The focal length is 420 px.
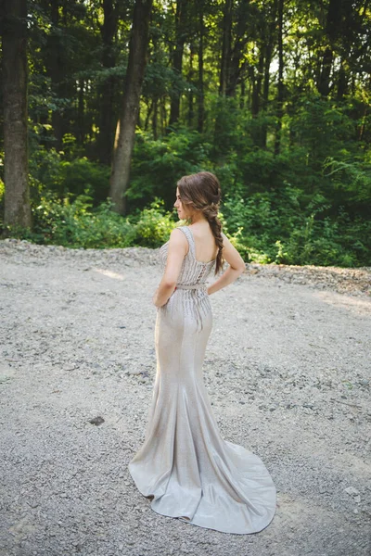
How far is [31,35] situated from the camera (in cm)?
1041

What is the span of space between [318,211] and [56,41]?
10.3 metres

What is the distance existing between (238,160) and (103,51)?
311 inches

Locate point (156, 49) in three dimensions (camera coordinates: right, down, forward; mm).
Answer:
(-1081, -8462, 15578)

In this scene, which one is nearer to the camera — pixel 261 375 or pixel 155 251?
pixel 261 375

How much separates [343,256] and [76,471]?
9.85 meters

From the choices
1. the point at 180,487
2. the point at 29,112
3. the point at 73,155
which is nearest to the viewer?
the point at 180,487

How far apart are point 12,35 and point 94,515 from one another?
11159 mm

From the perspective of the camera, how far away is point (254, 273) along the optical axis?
961cm

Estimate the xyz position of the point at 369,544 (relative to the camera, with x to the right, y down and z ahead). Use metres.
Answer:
(1.23, 1.78, 2.81)

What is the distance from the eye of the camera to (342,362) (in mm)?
5664

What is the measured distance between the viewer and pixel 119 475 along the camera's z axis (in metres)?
3.36

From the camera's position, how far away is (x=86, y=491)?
3.17 m

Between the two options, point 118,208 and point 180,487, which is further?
point 118,208

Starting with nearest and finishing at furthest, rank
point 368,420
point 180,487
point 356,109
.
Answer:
point 180,487
point 368,420
point 356,109

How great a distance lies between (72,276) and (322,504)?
6664 mm

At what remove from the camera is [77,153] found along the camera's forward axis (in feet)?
70.7

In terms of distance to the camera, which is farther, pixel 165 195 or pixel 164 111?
pixel 164 111

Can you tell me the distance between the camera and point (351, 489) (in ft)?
10.8

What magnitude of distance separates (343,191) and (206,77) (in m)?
20.5

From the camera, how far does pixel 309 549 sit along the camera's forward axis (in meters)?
2.72

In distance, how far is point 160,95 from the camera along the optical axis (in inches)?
640

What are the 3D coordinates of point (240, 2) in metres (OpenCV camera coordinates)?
(2.32, -11.61, 17.70)
